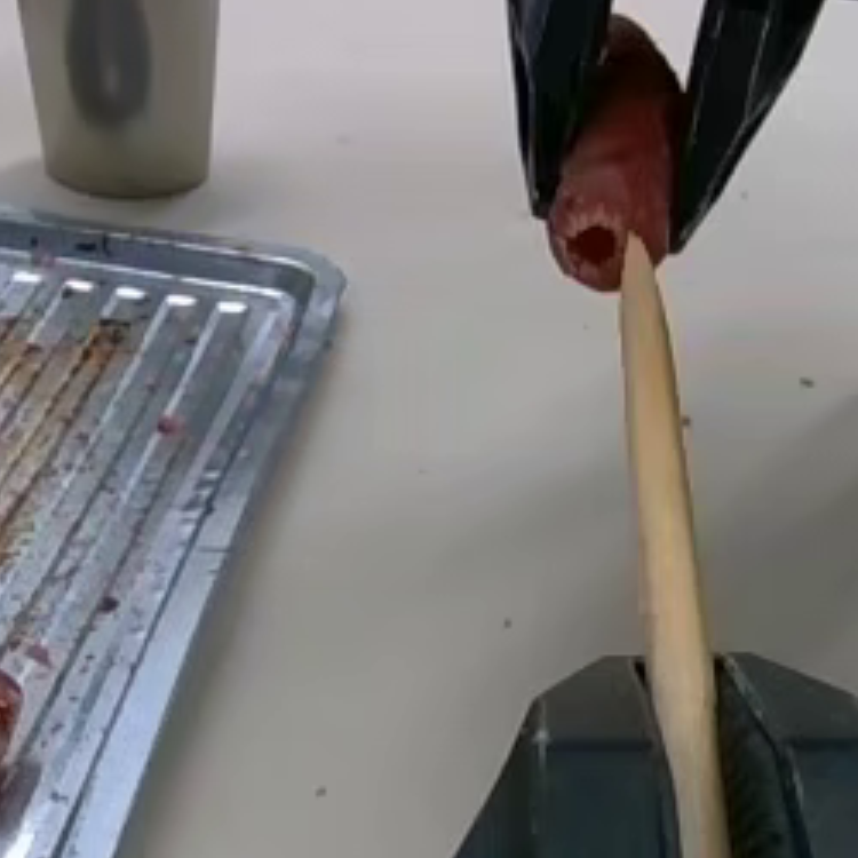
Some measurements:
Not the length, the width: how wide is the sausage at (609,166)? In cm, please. Just about 1.3 cm.
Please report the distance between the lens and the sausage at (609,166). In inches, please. It's 6.3 in away.
